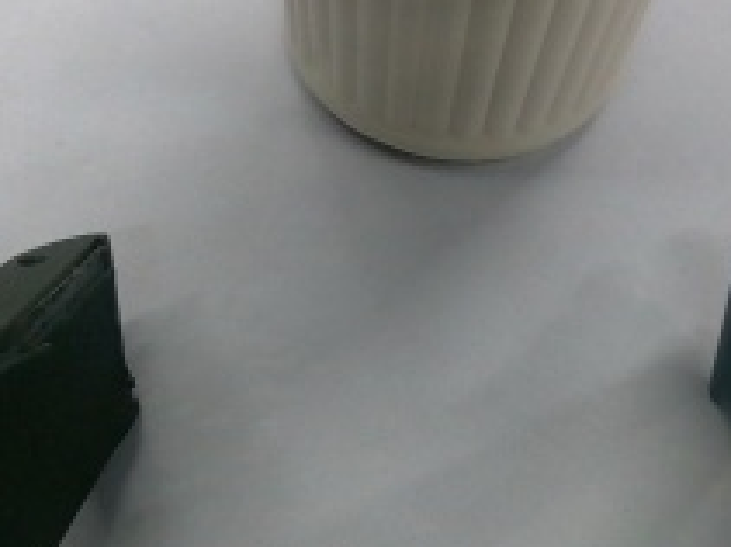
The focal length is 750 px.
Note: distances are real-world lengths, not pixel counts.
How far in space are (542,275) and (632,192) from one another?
21 millimetres

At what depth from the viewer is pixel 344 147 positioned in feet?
0.39

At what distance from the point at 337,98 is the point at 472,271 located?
0.111 ft

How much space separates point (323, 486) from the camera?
0.10 meters

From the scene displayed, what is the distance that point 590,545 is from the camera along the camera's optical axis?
9.4cm

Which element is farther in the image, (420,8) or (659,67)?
(659,67)

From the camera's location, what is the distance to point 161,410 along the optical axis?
0.333 ft

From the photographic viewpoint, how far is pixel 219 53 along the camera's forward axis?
5.06 inches

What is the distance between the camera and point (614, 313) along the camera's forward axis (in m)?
0.11

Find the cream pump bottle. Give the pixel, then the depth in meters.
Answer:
(483, 8), 0.092 meters

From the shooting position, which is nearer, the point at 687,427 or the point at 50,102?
the point at 687,427

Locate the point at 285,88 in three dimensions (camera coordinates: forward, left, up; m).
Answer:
(0.125, 0.013, 0.031)

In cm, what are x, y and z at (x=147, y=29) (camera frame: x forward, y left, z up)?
(13.1, 3.7, 4.2)

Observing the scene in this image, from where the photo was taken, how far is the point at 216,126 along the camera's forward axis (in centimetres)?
12.2

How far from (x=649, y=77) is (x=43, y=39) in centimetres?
10.3

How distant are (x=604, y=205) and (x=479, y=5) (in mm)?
40

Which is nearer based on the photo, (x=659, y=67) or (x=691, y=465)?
(x=691, y=465)

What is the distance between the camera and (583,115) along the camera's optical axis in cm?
11.8
